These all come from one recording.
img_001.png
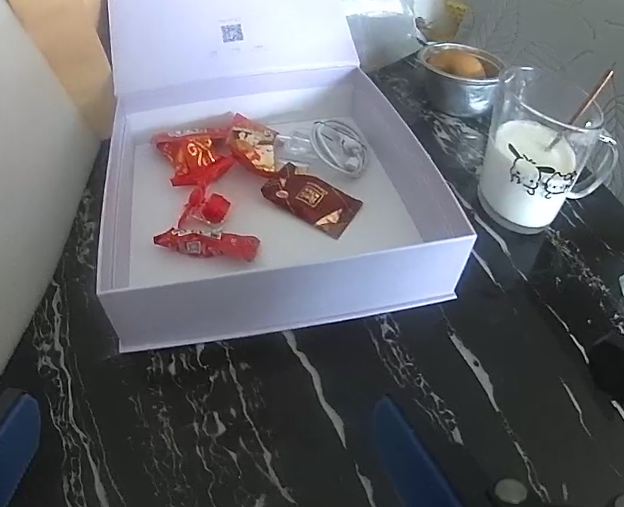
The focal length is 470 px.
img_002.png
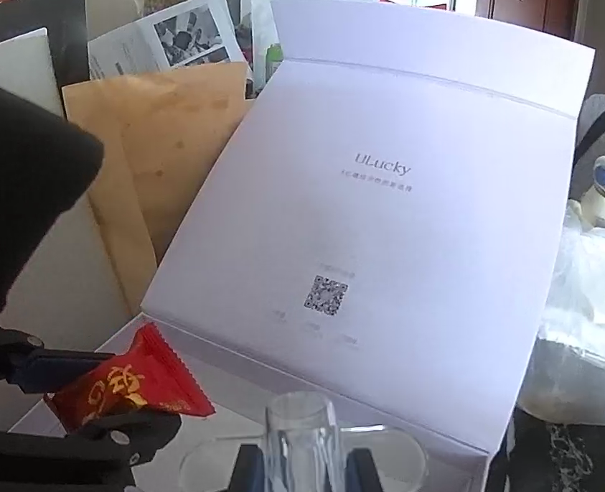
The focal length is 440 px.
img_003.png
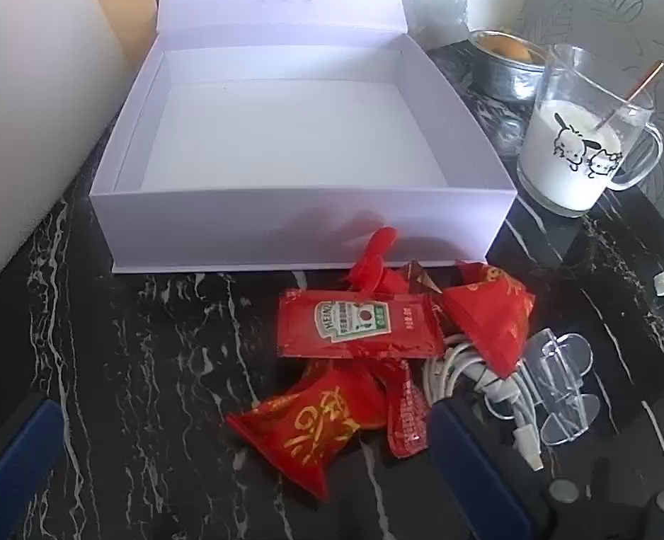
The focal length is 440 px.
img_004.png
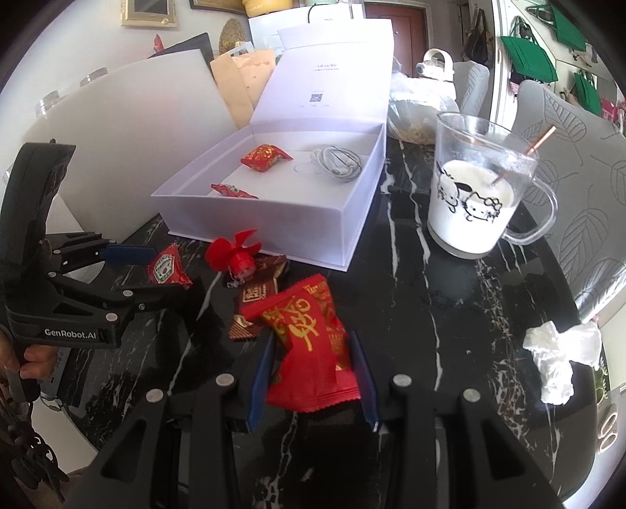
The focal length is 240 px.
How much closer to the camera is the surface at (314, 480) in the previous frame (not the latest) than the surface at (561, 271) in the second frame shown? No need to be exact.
0.08 meters
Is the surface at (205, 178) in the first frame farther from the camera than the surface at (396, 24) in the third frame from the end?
yes
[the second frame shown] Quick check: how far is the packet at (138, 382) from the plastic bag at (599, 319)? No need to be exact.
0.25 meters
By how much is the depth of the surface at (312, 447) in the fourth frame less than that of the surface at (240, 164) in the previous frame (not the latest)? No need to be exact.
0.18 meters
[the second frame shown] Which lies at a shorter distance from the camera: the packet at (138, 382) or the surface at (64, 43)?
the packet at (138, 382)
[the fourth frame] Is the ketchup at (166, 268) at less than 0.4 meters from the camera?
yes
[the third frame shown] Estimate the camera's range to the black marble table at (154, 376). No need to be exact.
0.19 meters
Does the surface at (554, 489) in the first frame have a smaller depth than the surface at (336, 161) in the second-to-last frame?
yes
